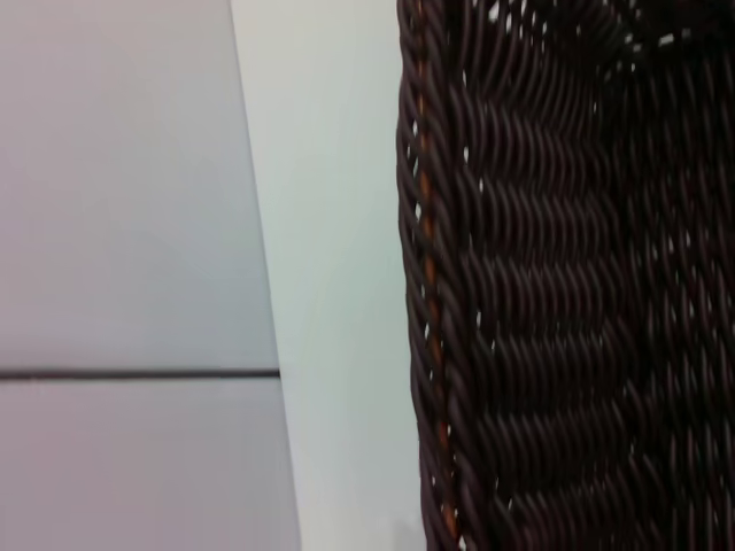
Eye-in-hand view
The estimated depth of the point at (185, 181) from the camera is 13 inches.
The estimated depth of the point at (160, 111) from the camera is 13 inches.
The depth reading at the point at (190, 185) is 13 inches.
